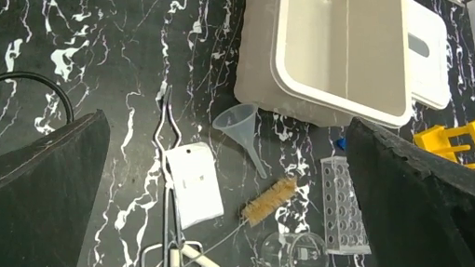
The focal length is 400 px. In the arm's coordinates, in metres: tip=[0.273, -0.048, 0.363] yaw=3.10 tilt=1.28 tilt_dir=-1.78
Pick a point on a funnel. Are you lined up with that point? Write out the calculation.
Funnel: pixel (236, 121)
Spot straight below the gripper: (70, 190)
Gap right in the image ≈ 0.196 m
Gap up in the image ≈ 0.097 m
Image right, in the arm's axes = (cos(yaw), sin(yaw)) = (cos(3.10), sin(3.10)) = (-0.999, 0.042)
Image up, in the arm's axes = (-sin(yaw), cos(yaw)) = (-0.042, -0.999)
Move = gap right * image right + gap up * image up = 0.196 * (-0.999, 0.042) + 0.097 * (-0.042, -0.999) = (-0.200, -0.089) m
Target = tip + move = (0.273, -0.048) + (-0.200, -0.089) = (0.073, -0.137) m
Distance to move = sqrt((-0.200)^2 + (-0.089)^2) = 0.219 m
Lined up (within 0.02 m)? 0.219 >= 0.02, so no
